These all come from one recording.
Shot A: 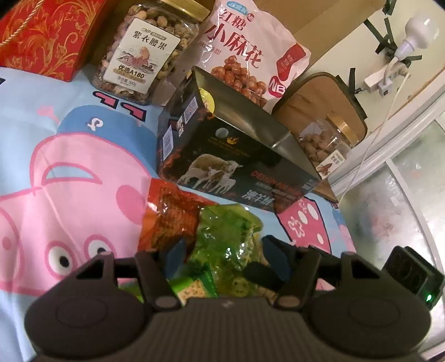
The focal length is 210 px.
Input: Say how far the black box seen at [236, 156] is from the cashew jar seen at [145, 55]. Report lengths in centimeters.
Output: 16.1 centimetres.
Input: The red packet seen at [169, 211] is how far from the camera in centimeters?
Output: 16.8 centimetres.
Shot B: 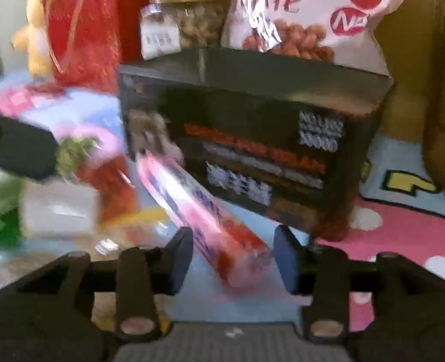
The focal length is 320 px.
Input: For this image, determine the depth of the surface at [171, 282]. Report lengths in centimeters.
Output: 8.9 centimetres.
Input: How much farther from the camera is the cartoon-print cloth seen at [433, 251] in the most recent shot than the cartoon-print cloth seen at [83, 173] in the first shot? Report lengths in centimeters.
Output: 3.6 centimetres.
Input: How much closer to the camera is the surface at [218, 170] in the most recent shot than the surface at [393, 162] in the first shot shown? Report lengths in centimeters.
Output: 32.2 centimetres.
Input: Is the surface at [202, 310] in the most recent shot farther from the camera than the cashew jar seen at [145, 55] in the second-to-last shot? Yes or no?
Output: No.
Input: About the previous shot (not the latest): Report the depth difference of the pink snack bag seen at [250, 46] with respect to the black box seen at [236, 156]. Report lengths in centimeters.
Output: 6.1 centimetres.
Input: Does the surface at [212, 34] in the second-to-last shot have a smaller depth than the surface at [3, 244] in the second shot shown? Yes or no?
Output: No.
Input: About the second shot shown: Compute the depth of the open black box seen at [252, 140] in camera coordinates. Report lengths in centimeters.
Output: 19.1 centimetres.
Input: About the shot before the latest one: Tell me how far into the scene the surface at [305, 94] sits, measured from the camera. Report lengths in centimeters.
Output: 41.9 centimetres.
